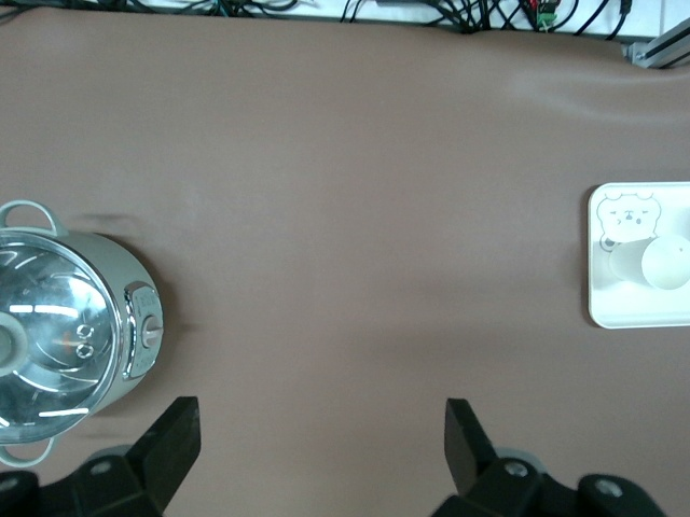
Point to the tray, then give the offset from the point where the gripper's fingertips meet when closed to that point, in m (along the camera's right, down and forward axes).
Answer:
(617, 312), offset (0.424, 0.014, 0.473)

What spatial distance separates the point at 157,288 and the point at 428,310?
40.0cm

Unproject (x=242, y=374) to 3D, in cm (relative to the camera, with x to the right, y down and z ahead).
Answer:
(-15.7, 16.4, 61.5)

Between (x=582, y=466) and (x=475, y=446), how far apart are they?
0.677 metres

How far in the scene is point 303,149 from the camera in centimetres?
61.1

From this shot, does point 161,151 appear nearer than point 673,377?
Yes

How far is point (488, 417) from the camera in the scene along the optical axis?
0.636 metres

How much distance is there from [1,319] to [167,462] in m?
0.432

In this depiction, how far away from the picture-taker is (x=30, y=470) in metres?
0.599

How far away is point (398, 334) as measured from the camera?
0.626 meters

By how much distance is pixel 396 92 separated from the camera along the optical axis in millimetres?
616

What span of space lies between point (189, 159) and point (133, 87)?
13.0cm

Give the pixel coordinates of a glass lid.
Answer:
[65, 335]

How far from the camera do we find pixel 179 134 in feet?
1.973

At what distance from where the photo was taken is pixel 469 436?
0.401ft

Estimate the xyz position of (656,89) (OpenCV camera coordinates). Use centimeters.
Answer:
(47.1, -26.6, 63.5)

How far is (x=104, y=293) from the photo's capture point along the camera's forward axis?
474 mm
